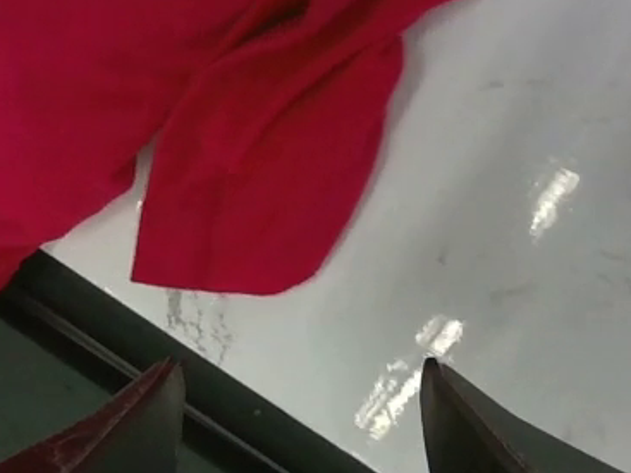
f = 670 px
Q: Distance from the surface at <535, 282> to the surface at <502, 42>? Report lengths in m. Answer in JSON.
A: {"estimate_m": 0.070}
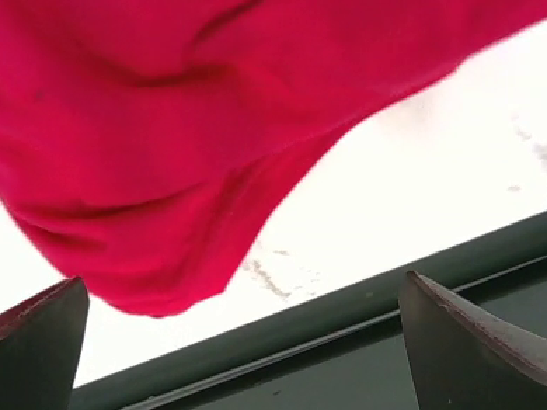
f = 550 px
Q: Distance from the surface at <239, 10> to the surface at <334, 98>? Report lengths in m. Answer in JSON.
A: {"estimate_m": 0.051}
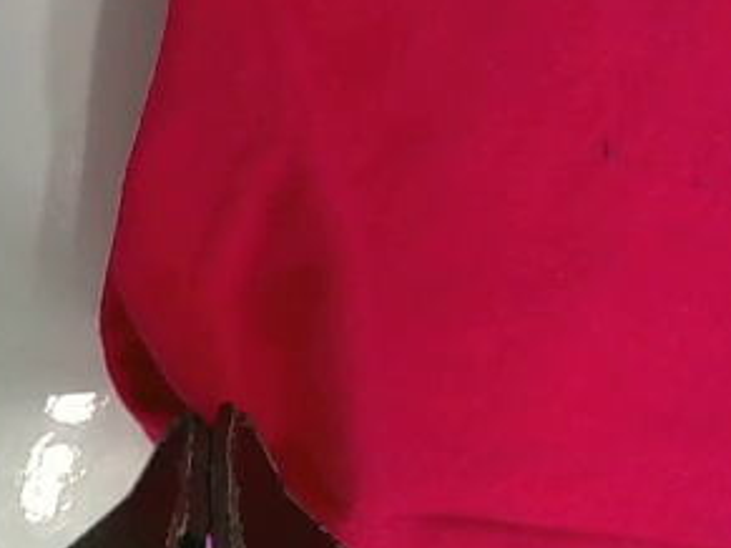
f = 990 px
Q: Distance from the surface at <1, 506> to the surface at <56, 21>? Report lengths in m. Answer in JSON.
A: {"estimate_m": 0.078}
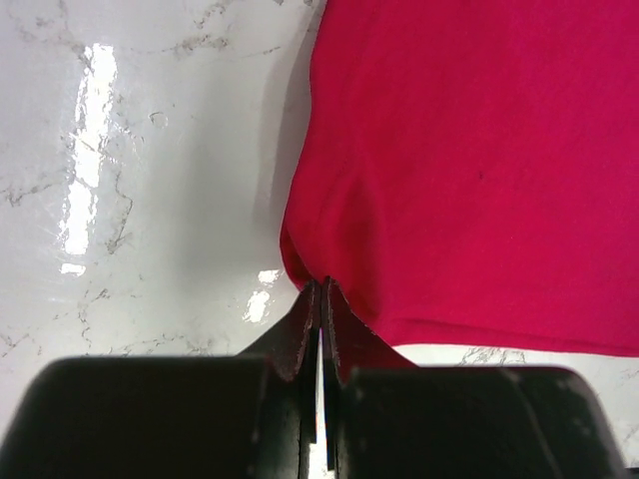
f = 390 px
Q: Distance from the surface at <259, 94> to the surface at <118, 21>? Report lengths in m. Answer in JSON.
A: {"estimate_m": 0.045}
